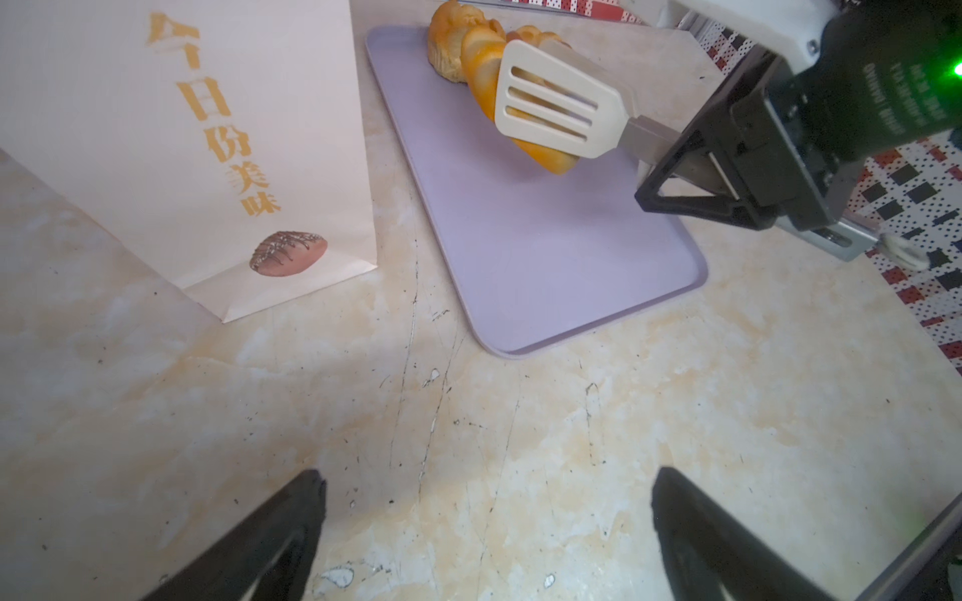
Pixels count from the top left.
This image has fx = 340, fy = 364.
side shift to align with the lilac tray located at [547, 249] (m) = right by 0.06
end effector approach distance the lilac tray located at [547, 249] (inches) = 10
